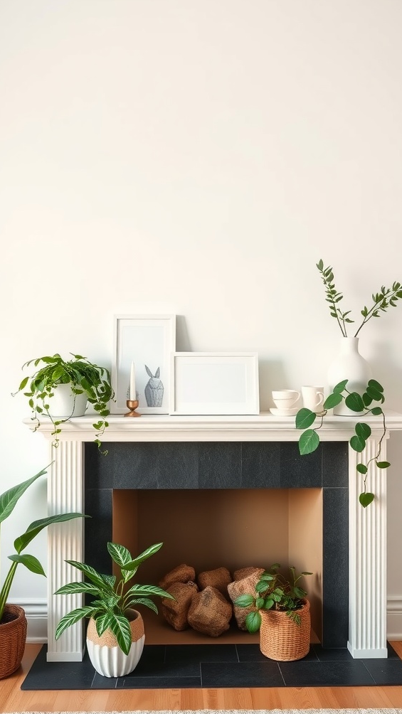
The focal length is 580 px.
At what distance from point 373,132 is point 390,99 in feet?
0.53

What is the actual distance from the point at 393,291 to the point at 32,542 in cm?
187

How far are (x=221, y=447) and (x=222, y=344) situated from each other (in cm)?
45

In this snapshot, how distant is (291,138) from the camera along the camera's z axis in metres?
2.47

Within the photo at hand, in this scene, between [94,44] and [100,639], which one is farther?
[94,44]

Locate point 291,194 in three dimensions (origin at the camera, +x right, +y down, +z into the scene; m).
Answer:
(0.39, -0.70, 2.48)

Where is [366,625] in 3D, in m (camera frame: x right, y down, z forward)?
(0.65, 1.06, 2.28)

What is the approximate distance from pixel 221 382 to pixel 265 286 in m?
0.47

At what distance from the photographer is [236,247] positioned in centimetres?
247

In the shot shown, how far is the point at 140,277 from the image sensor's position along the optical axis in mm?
2460

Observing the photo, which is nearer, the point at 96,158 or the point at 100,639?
the point at 100,639

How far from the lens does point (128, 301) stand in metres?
2.46

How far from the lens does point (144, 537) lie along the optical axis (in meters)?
2.70

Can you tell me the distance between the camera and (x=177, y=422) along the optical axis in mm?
2169

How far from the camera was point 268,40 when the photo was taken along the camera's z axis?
2.46 m

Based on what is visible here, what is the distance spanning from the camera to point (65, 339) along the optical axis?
2.45 meters

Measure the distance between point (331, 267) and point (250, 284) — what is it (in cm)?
36

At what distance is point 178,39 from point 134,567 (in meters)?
2.15

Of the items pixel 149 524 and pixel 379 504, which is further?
pixel 149 524

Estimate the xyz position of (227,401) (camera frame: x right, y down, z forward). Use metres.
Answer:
(0.11, 0.18, 2.33)

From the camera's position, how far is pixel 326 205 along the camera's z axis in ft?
8.12
